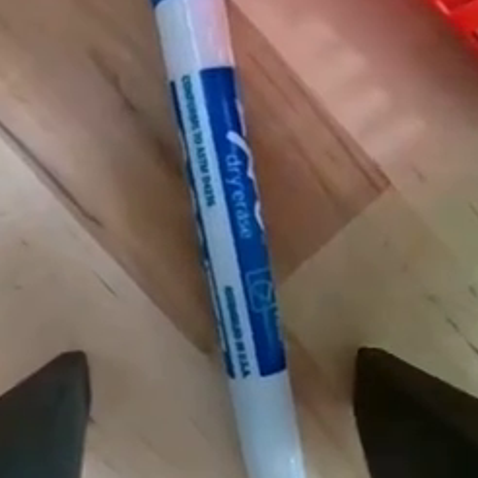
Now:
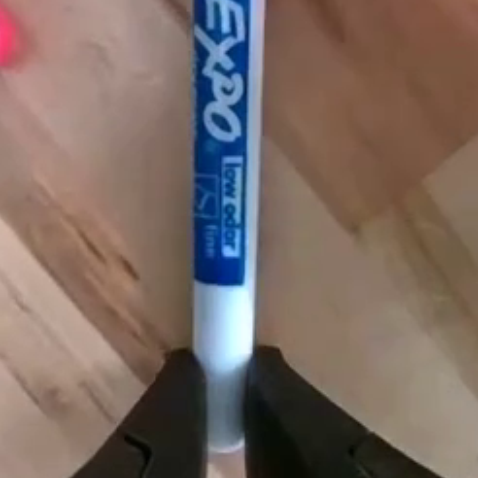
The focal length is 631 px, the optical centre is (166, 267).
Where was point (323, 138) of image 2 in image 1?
[171, 266]
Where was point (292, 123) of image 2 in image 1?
[141, 253]
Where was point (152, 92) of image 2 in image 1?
[7, 230]
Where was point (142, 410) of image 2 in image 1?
on the gripper
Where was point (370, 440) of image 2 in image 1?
on the gripper
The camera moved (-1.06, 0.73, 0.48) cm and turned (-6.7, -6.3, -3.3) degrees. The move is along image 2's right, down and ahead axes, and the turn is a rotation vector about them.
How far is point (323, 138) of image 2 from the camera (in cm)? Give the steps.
Match in image 1: (171, 266)
Lens distortion: small
With the camera's turn undone = (171, 266) rotated by (6.7, 6.3, 3.3) degrees = (243, 194)
Disparity in x = 243 - 323 = -80 px
Pixels from centre = 243 - 166 = 77 px
Depth = (focal length * move right - pixels from centre * move ahead) / disparity = (631 * (-1.06) - 77 * 0.48) / (-80) = (-668.86 - 36.96) / (-80) = -705.82 / (-80) = 8.8 cm
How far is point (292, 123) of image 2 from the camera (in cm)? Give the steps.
Match in image 1: (141, 253)
Lens distortion: small
With the camera's turn undone = (141, 253) rotated by (6.7, 6.3, 3.3) degrees = (214, 179)
Disparity in x = 214 - 292 = -78 px
Pixels from centre = 214 - 166 = 48 px
Depth = (focal length * move right - pixels from centre * move ahead) / disparity = (631 * (-1.06) - 48 * 0.48) / (-78) = (-668.86 - 23.04) / (-78) = -691.9 / (-78) = 8.9 cm
